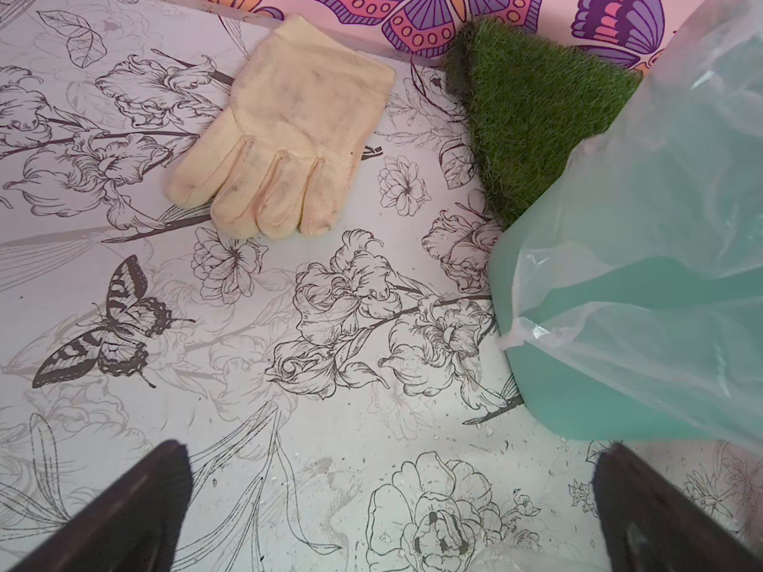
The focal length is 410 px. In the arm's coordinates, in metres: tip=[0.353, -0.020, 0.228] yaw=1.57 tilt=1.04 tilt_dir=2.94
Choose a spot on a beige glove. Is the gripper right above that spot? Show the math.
Beige glove: at (277, 153)
Going straight down, the gripper lands at: (284, 485)
Gap right in the picture ≈ -0.040 m
Gap up in the picture ≈ 0.241 m
Picture right, in the arm's axes = (cos(yaw), sin(yaw)) = (cos(1.57), sin(1.57)) = (0.001, 1.000)
Picture up, in the arm's axes = (-sin(yaw), cos(yaw)) = (-1.000, 0.001)
Move = gap right × picture right + gap up × picture up = -0.040 × (0.001, 1.000) + 0.241 × (-1.000, 0.001) = (-0.241, -0.040) m
Target = tip + move = (0.353, -0.020) + (-0.241, -0.040) = (0.112, -0.060) m
Distance to move = √((-0.241)² + (-0.040)²) = 0.244 m
Lined up (within 0.02 m)? 0.244 ≥ 0.02, so no
